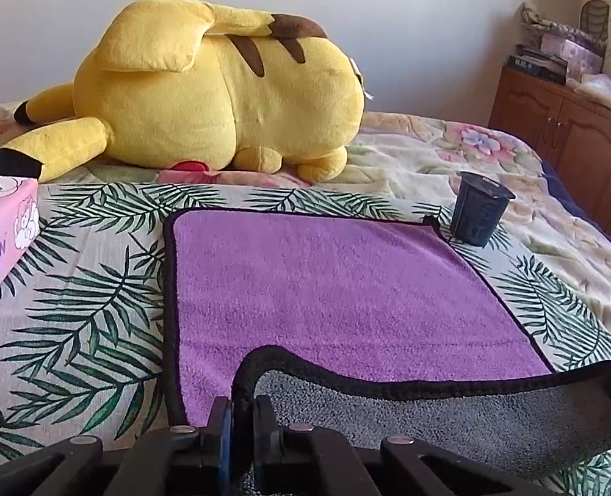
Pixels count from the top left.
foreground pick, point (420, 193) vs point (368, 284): point (368, 284)
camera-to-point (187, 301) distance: 273 millimetres
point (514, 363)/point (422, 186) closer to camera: point (514, 363)
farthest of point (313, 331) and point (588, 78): point (588, 78)
